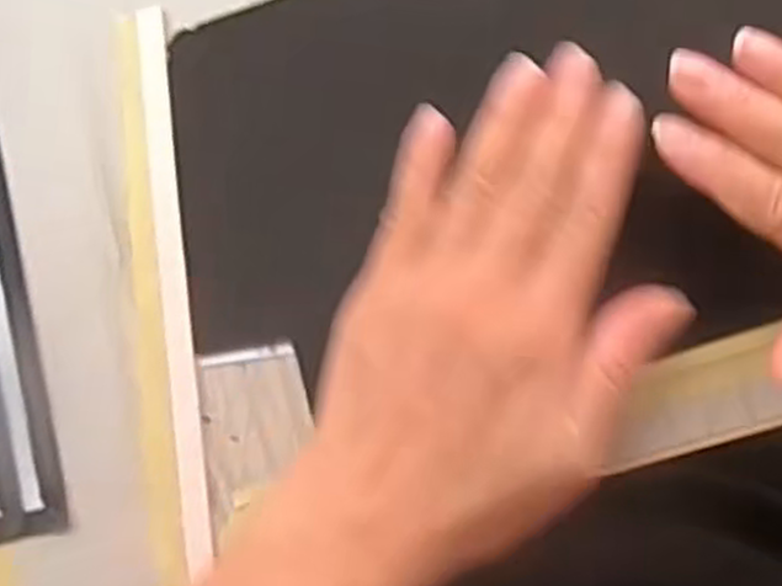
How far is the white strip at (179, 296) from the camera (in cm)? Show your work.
Edge pixels: (150, 11), (204, 570)
Real size ≈ 20.8 cm
Size in the image = √((204 - 150)² + (570 - 11)²) = 562 px
Focal length ≈ 930 px
Depth = focal length × real size / size in the image = 930 × 20.8 / 562 = 34.4 cm
